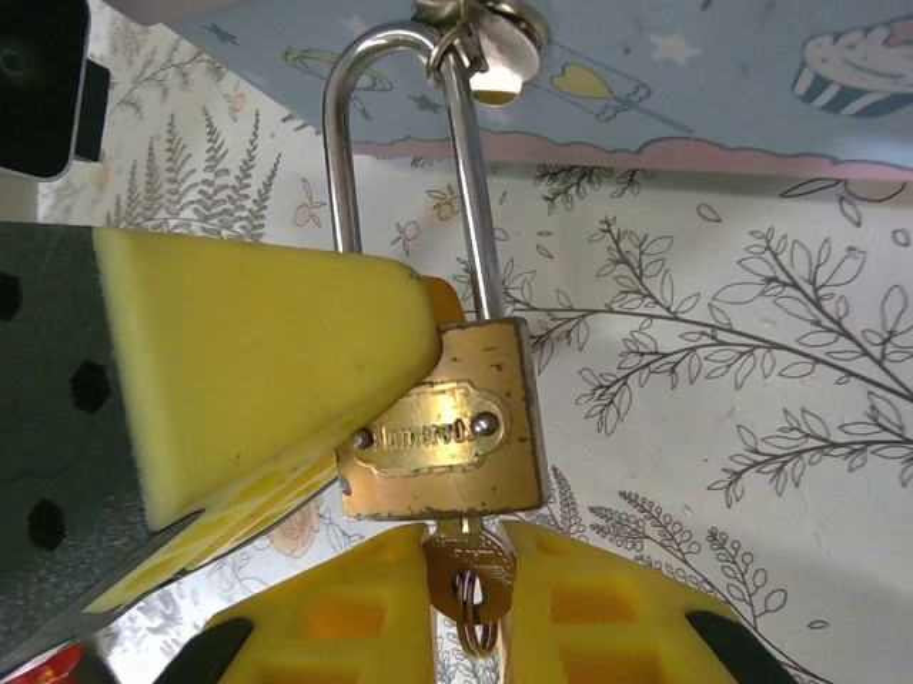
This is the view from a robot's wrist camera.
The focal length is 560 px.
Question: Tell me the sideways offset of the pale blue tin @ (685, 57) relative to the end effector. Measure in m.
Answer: right: 0.031 metres

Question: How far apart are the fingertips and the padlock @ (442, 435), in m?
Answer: 0.031 metres

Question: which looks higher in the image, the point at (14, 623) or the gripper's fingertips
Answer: the gripper's fingertips

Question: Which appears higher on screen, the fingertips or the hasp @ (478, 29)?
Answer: the hasp @ (478, 29)

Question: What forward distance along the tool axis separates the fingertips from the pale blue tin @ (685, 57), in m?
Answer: 0.020 metres

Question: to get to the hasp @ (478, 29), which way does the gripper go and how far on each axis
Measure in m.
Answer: right: 0.002 metres, up: 0.079 metres and forward: 0.024 metres

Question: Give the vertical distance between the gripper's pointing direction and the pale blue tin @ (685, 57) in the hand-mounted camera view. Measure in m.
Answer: up: 0.075 metres

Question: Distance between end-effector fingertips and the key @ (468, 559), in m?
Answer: 0.014 metres

